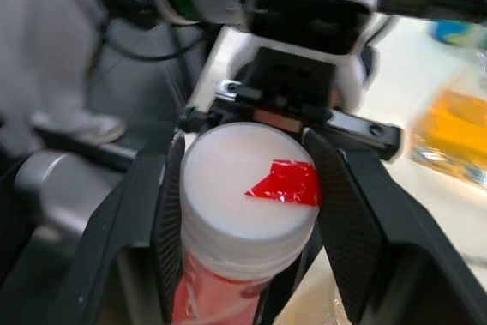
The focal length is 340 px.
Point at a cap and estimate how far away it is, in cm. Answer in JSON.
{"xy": [248, 194], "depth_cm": 8.3}
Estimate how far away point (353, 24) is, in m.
0.10
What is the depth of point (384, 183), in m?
0.07
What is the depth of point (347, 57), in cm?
13.3
